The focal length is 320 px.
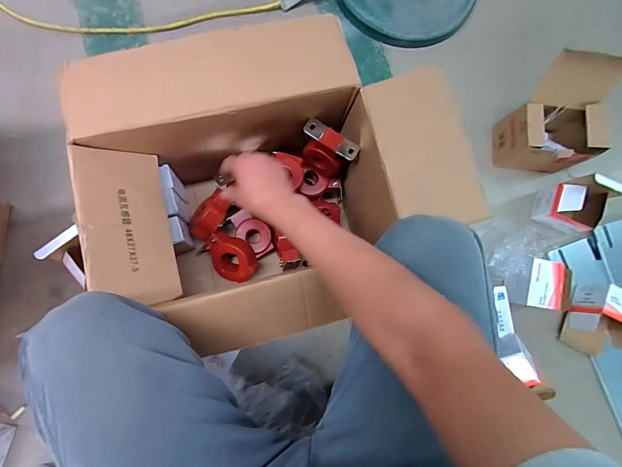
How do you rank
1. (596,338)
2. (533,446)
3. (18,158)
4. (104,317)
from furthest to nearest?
(596,338) > (18,158) > (104,317) > (533,446)

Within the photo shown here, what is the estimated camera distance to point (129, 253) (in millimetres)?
493

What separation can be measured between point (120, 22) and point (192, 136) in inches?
19.31

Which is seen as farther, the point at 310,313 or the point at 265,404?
the point at 265,404

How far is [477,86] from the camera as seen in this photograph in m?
0.95

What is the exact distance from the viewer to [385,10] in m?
0.85

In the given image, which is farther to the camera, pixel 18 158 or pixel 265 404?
pixel 18 158

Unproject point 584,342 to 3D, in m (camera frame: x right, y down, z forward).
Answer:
(0.657, 0.266, 0.837)

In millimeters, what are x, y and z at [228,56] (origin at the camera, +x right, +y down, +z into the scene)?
(-143, -298, 549)

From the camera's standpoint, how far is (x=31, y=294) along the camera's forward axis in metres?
0.67

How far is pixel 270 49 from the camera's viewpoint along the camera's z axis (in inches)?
21.72

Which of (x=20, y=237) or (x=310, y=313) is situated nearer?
(x=310, y=313)

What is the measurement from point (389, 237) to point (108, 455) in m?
0.41

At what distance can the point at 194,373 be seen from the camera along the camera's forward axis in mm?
394

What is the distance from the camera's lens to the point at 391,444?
14.54 inches

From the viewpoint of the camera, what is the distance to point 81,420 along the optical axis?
0.32m

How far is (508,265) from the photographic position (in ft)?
2.52

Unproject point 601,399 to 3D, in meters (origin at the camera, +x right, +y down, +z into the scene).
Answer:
(0.712, 0.413, 0.852)

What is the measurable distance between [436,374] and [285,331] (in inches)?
12.24

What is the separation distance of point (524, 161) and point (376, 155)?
1.551 feet

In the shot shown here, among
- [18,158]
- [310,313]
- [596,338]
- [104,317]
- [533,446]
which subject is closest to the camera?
[533,446]

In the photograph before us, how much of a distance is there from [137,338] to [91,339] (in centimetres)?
4.6

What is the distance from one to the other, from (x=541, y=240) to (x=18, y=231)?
1227 millimetres
